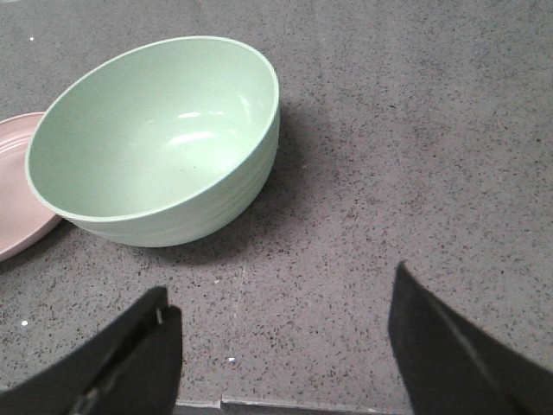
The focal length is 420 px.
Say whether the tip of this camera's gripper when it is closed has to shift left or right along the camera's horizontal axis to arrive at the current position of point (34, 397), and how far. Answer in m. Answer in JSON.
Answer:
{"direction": "left", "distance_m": 0.040}

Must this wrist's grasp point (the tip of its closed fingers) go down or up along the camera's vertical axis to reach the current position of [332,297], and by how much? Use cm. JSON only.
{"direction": "down", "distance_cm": 4.0}

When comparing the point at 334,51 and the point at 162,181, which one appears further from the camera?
the point at 334,51

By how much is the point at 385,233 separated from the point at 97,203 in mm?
234

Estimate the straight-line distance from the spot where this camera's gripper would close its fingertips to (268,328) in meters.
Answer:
0.193

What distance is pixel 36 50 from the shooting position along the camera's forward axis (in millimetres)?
627

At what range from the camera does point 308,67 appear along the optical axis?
0.474m

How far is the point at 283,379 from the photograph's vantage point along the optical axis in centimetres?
27.7

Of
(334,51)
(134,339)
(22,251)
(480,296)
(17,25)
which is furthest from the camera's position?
(17,25)

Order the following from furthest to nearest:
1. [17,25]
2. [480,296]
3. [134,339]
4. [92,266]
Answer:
[17,25]
[92,266]
[480,296]
[134,339]

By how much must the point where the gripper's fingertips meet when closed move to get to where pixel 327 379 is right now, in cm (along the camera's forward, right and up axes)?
(15.6, 3.1, -8.3)

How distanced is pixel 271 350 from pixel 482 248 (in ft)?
0.540

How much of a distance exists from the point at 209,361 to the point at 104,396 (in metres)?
0.237

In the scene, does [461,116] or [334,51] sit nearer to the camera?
[461,116]

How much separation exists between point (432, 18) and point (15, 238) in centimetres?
48.7

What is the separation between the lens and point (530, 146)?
349mm

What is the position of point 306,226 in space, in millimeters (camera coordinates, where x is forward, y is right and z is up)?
(345, 26, -24)

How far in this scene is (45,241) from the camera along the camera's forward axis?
0.393 meters

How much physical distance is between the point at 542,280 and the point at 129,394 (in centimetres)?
28.6

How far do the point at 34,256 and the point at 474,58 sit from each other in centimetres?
45.8

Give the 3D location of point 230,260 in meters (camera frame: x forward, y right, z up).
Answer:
(0.340, -0.035, -0.051)

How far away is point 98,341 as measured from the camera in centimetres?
8.5

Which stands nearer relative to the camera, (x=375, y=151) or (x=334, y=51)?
(x=375, y=151)

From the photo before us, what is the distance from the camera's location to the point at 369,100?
42.1 centimetres

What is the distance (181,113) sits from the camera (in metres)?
0.409

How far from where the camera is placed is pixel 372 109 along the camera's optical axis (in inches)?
16.23

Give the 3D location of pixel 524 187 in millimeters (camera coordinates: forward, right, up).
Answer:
(328, 191, 8)
